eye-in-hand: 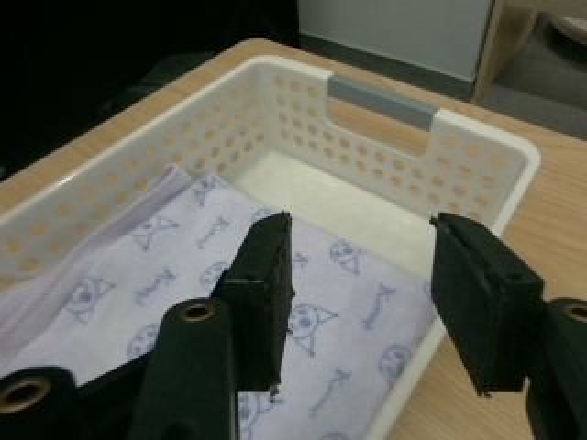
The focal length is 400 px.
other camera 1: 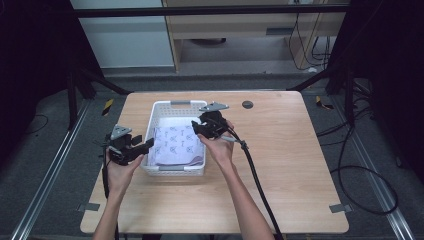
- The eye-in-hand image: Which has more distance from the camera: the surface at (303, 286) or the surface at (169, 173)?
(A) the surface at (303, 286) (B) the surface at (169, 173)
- (B)
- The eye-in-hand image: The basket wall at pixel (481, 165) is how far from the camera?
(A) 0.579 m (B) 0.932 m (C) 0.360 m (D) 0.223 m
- (D)
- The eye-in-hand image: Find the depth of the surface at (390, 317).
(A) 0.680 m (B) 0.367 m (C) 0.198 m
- (C)
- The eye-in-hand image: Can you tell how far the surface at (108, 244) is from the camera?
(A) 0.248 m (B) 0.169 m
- (A)
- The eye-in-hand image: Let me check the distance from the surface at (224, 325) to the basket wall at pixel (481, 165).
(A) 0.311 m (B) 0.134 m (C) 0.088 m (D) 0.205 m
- (D)
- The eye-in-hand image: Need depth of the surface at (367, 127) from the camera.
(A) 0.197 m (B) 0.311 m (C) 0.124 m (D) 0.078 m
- (B)
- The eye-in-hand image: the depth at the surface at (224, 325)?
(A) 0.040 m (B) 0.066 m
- (B)
